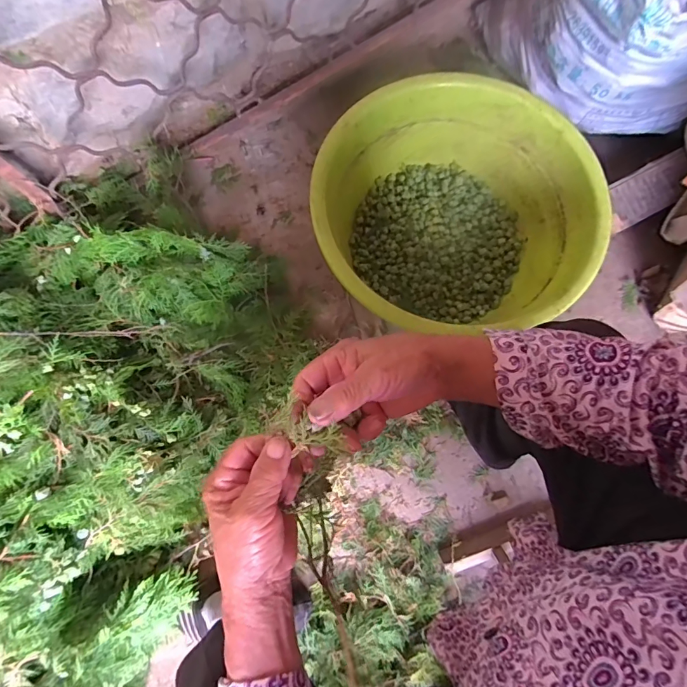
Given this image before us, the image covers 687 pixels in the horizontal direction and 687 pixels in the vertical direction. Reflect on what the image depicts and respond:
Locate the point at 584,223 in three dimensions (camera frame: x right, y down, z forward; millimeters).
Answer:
(382, -190, 638)

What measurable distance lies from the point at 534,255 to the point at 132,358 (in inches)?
28.59

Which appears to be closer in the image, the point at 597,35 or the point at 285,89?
the point at 597,35

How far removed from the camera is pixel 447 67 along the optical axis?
0.893m

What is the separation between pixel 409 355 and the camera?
0.939 ft

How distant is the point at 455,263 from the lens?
0.751 meters

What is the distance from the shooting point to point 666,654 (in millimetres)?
215

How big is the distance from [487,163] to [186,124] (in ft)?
1.975

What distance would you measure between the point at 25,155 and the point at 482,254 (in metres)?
0.845

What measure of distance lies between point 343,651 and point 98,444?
488 millimetres

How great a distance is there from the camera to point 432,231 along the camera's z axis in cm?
75.6

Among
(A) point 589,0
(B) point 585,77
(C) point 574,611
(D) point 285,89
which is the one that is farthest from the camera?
(D) point 285,89

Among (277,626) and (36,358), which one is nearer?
(277,626)

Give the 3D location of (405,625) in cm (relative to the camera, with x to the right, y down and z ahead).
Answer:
(9.8, 44.7, 63.7)

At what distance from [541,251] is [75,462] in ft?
2.744

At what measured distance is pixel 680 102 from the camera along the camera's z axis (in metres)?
0.699

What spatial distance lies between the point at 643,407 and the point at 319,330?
22.21 inches

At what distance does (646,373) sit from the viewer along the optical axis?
27.2 centimetres

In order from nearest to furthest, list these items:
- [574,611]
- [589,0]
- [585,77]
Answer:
1. [574,611]
2. [589,0]
3. [585,77]

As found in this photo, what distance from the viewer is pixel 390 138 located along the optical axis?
74.1 cm

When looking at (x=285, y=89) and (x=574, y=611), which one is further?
(x=285, y=89)

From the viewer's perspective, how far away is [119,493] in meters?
0.589

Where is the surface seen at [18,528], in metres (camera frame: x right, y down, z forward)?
(-0.437, 0.249, 0.541)
